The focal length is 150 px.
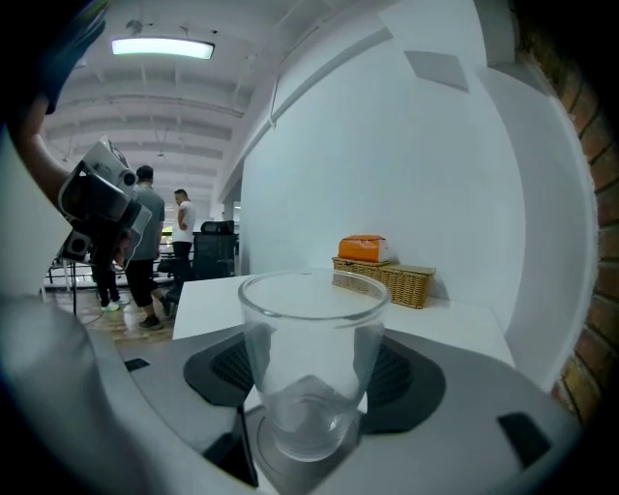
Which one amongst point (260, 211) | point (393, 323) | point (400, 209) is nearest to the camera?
point (393, 323)

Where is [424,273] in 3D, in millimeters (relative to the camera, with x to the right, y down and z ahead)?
(277, 57, 297)

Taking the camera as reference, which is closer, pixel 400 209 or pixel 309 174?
pixel 400 209

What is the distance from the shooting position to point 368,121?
1.553 feet

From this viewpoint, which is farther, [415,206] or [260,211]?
[260,211]

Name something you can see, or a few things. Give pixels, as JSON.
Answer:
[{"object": "half-hidden cup", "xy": [311, 333]}]

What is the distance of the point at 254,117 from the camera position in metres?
1.437

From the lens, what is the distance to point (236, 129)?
226.6 centimetres

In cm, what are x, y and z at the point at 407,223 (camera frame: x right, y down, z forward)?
(31.9, -8.4, 41.8)

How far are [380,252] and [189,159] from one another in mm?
5429

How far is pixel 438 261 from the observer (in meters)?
0.348

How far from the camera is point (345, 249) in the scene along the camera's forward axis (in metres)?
0.486

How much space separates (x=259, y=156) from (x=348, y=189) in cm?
129.5

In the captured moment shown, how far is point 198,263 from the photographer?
1.328m

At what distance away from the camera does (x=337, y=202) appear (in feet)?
2.088

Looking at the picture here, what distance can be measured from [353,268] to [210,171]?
565.3cm

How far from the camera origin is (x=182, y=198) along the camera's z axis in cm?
154.9

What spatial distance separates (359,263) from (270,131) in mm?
1540
